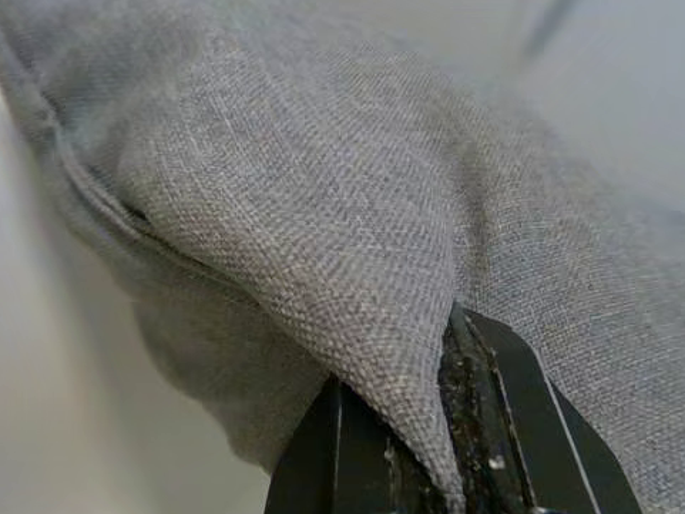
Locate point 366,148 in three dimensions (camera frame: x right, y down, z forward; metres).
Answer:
(0.005, -0.020, 0.110)

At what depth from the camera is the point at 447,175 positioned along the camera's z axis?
12.3 centimetres

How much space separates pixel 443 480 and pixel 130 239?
0.080m

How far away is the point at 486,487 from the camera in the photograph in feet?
0.199

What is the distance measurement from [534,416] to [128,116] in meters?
0.103

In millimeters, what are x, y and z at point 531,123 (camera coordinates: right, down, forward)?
(47, -33, 143)

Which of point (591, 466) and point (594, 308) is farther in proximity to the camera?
point (594, 308)

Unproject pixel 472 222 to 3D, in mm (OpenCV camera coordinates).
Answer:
(27, -7, 119)

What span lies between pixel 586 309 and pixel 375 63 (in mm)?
77

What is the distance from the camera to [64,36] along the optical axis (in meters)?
0.160

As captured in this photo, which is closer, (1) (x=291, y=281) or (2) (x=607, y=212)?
(1) (x=291, y=281)

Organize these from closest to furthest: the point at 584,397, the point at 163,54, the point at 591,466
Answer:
the point at 591,466 < the point at 584,397 < the point at 163,54

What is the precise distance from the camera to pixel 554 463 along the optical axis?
62 millimetres

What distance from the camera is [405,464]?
0.209ft

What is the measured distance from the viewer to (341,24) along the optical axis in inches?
6.17

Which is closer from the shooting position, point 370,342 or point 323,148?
point 370,342

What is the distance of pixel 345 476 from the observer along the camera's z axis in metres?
0.062

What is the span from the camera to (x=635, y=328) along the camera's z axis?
106 millimetres

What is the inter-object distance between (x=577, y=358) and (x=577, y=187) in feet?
0.147

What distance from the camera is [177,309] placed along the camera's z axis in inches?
4.63

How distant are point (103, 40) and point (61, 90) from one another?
0.70 inches

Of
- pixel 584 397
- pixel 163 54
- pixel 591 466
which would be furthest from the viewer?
pixel 163 54

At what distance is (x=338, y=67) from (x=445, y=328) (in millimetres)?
78
